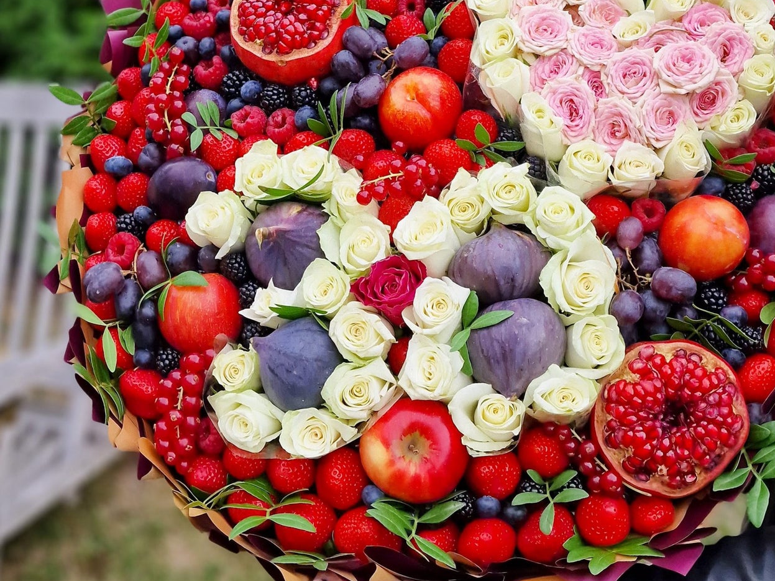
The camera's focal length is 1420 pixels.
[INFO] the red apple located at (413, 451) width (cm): 6.5
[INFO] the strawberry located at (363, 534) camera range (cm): 86.4
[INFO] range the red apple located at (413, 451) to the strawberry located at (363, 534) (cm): 5.9
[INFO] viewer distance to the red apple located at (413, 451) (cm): 86.5
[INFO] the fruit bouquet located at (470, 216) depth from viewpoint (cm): 87.8
